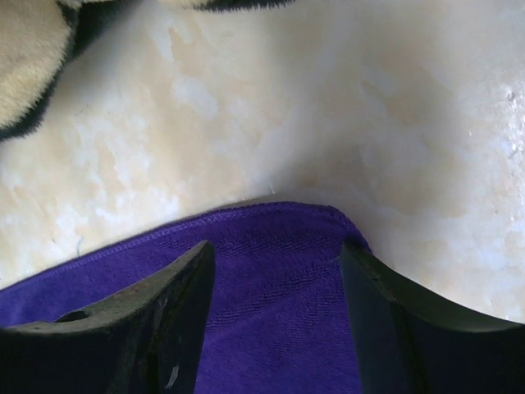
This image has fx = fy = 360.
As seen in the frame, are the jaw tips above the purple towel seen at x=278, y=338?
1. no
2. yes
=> 2
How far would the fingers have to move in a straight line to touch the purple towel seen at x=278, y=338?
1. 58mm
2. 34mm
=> 1
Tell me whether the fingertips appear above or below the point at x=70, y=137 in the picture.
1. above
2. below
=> 2
